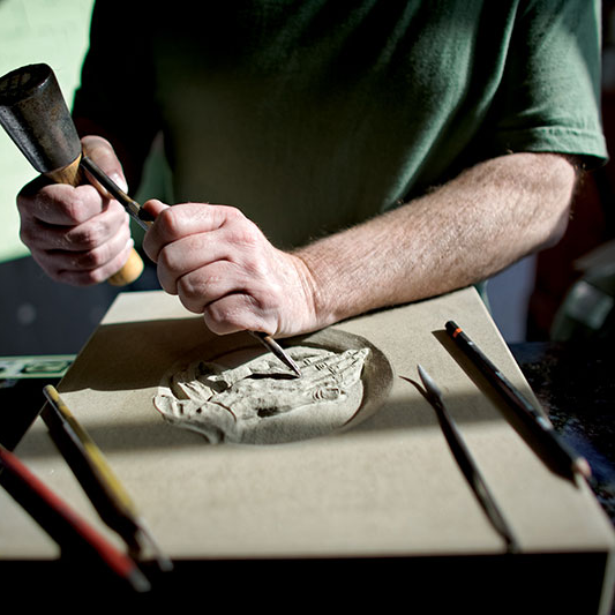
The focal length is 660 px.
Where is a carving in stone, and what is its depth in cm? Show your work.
Pixel: (265, 395)
Edges: (155, 406), (362, 385)
Size in the image = √((362 − 155)² + (406 − 385)²) = 208 px
Physical size ≈ 15.6 cm
Depth = focal length × physical size / size in the image = 660 × 15.6 / 208 = 49.5 cm
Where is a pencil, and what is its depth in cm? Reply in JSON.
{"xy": [54, 509], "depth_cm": 36.8}
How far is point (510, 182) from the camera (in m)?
0.681
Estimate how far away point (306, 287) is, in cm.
58.7
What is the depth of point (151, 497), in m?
0.394
